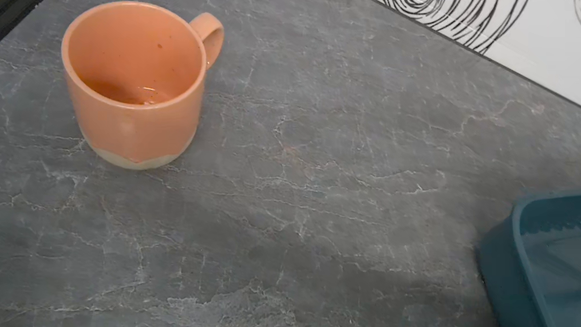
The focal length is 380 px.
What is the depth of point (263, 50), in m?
0.433
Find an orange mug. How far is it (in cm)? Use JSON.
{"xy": [138, 55], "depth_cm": 30.7}
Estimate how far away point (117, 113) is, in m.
0.240
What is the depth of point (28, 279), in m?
0.256
